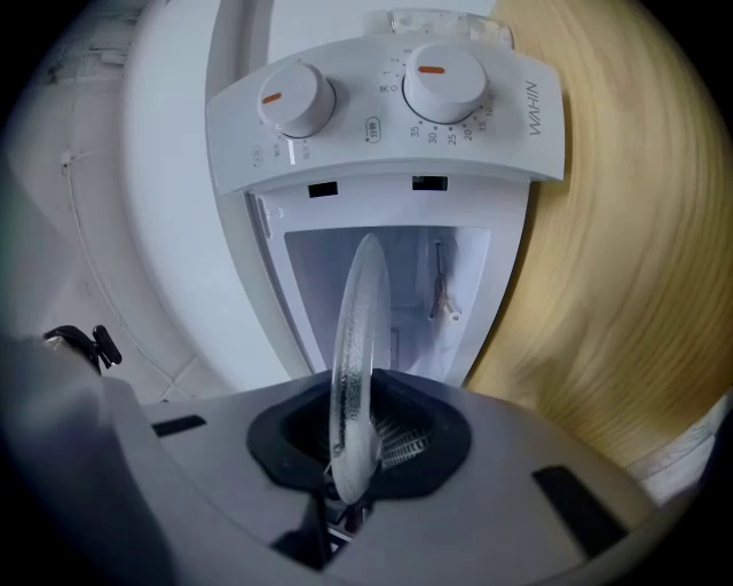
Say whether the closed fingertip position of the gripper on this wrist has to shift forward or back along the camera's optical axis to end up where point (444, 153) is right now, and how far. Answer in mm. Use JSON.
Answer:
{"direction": "back", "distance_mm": 36}

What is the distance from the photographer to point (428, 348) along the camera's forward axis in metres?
0.35

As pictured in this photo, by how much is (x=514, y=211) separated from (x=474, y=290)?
7.7 cm

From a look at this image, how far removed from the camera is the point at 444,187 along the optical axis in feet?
0.34

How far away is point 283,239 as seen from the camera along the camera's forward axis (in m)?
0.14

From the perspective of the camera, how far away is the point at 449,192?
10.5cm

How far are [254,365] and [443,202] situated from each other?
1.45m

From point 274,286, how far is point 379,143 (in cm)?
16.5

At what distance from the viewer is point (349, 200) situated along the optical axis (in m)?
0.12

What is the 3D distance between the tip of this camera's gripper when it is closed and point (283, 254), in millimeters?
123

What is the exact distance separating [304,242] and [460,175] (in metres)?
0.15

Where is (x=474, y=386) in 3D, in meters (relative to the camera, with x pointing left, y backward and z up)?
(-0.156, -0.209, -0.142)

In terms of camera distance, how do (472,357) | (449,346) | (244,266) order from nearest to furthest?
(472,357) < (449,346) < (244,266)

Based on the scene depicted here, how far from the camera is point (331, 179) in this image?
111mm

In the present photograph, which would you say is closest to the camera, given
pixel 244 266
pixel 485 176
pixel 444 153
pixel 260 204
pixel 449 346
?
pixel 444 153

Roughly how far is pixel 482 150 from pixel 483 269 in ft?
0.31

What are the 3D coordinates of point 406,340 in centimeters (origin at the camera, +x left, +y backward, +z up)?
(-9.5, -41.5, -12.8)

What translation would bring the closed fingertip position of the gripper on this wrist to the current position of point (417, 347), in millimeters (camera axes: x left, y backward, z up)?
(-122, -275, -83)

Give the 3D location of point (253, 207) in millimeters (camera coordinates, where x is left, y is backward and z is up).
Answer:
(103, -131, 74)

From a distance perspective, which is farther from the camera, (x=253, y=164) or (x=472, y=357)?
(x=472, y=357)

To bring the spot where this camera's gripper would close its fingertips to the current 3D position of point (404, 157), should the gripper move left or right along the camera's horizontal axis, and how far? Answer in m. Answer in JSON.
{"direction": "right", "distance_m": 0.026}

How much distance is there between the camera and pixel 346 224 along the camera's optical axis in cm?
13.1

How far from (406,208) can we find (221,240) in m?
0.74

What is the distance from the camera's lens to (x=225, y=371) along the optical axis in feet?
4.71

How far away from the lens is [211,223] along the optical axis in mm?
504

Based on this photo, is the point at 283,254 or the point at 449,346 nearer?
the point at 283,254

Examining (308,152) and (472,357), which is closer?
(308,152)
